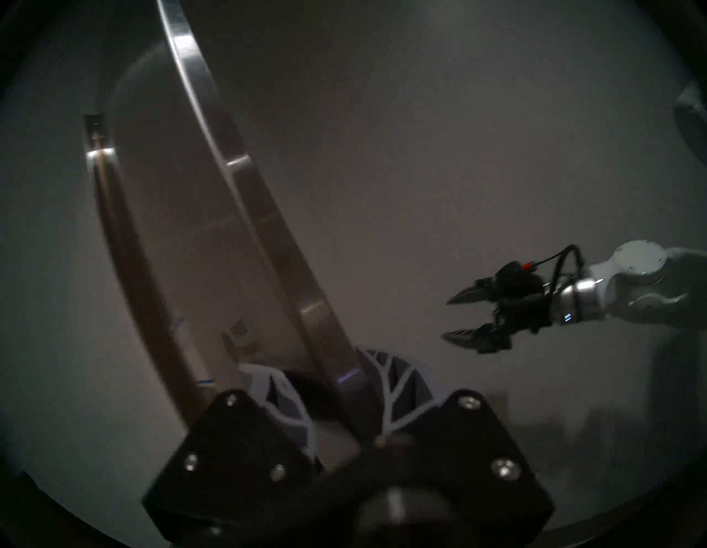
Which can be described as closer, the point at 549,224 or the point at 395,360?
the point at 395,360

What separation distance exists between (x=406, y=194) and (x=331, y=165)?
0.243 meters

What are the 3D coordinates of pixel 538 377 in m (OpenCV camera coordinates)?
(0.442, 0.244, 0.587)

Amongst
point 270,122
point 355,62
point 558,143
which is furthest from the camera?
point 270,122

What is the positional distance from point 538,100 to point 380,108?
39.8 cm

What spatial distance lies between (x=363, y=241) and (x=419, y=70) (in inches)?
19.25

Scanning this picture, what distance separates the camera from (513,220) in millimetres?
619

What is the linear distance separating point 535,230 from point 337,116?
0.617 m

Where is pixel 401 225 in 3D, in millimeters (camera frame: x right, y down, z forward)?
(135, -135, 727)

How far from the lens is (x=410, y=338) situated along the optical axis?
766mm

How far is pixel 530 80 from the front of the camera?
1.785 feet

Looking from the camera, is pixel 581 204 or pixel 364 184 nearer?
pixel 581 204

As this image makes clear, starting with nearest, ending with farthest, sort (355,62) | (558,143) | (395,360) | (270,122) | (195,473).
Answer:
(195,473), (395,360), (558,143), (355,62), (270,122)

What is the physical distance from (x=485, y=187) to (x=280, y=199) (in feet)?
1.742

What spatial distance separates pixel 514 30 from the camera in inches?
20.99

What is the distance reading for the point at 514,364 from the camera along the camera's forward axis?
61.9 centimetres

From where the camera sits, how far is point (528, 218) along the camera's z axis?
606 millimetres

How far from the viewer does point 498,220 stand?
63.3cm

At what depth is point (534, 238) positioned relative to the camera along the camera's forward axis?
607mm

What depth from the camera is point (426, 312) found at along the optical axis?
2.417 ft

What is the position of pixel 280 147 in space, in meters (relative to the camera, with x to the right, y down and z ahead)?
(-0.230, -0.409, 0.828)

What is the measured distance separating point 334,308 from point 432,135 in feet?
1.681

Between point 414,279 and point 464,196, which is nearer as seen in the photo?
point 464,196
